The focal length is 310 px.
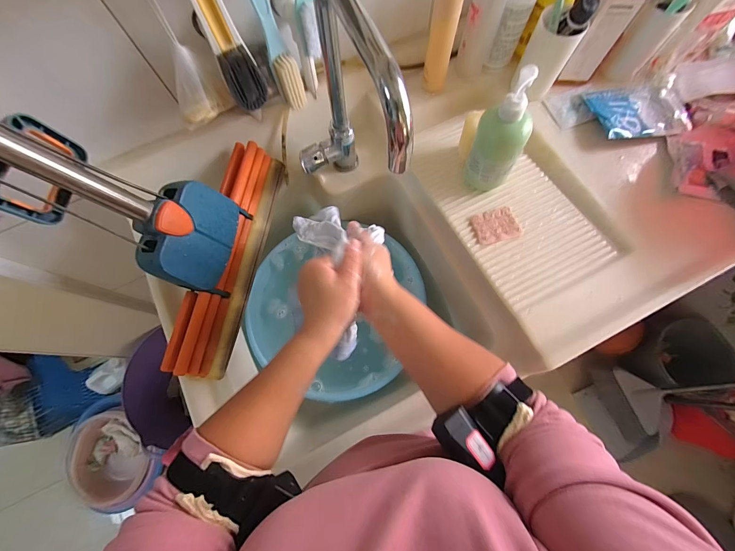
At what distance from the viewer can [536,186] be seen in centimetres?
52.1

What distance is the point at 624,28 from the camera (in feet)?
1.522

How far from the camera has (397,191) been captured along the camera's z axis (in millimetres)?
607

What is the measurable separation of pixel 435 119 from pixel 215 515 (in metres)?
0.697

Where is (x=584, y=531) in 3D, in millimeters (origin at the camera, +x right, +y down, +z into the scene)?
(132, 155, 190)

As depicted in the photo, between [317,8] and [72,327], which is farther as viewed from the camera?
[72,327]

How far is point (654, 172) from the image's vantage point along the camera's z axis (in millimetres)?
492

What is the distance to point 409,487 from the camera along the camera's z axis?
23.3cm

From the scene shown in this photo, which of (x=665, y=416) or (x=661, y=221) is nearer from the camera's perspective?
(x=661, y=221)

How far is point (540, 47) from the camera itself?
0.482m

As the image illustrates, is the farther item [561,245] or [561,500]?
[561,245]

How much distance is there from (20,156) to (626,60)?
2.711 feet

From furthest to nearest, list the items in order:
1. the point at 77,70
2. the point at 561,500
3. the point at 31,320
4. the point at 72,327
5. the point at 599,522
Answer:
the point at 72,327
the point at 31,320
the point at 77,70
the point at 561,500
the point at 599,522

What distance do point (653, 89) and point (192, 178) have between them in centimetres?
81.2

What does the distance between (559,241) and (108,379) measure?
1.448 metres

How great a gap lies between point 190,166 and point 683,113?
33.00 inches

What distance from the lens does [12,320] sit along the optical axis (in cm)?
97.9

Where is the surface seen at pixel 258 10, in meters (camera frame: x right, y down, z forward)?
(-0.133, -0.324, 0.382)

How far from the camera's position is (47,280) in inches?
26.05

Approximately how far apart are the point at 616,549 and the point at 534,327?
289 millimetres

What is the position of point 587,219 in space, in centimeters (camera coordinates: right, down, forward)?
(35.0, -9.0, 49.9)

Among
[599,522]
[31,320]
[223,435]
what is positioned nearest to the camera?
[599,522]

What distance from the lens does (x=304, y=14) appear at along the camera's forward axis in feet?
1.327
